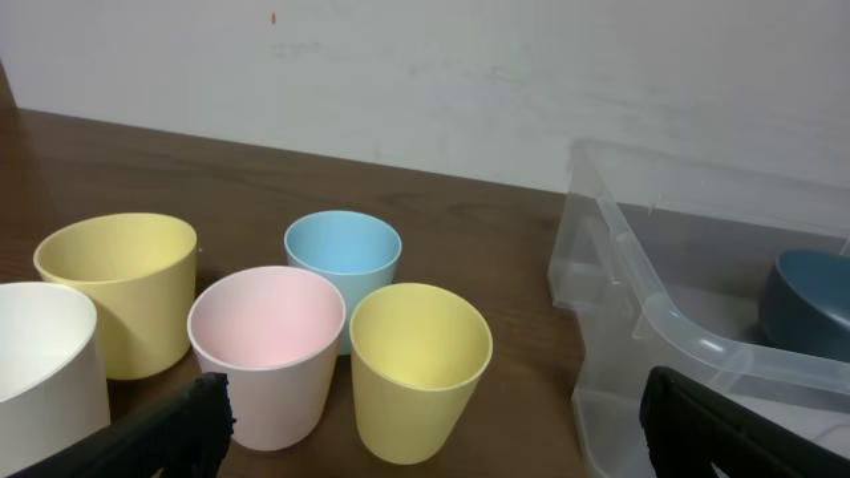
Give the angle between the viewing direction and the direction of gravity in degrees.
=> 57°.
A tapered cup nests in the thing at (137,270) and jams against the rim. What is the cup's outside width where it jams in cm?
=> 7.2 centimeters.
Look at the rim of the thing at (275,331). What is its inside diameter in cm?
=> 7.0 centimeters.
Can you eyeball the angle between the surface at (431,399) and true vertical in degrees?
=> 8°.
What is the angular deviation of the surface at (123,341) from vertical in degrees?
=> 4°.
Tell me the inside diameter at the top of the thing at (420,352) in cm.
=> 7.1 centimeters.
